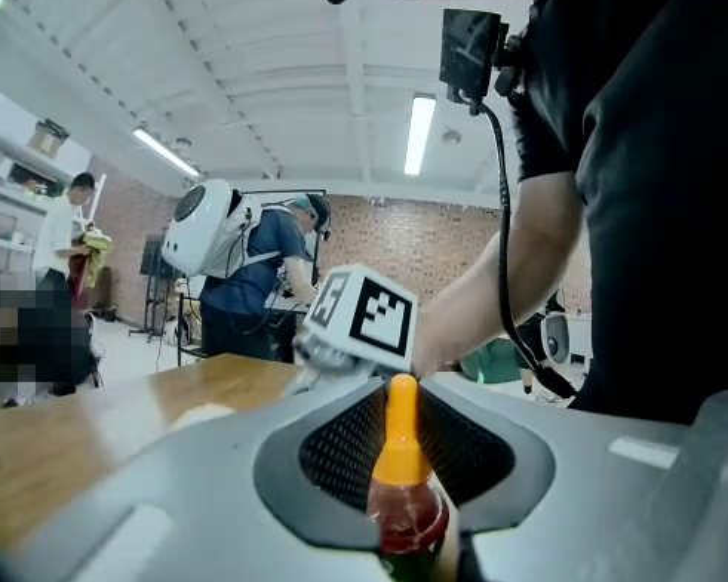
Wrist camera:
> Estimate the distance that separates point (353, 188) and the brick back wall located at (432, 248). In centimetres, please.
156.0
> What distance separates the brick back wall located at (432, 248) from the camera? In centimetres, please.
318.9
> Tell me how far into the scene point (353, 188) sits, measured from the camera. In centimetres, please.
335.2
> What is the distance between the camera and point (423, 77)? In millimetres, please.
1524
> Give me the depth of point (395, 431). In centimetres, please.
10.2
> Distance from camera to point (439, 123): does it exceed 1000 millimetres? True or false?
True
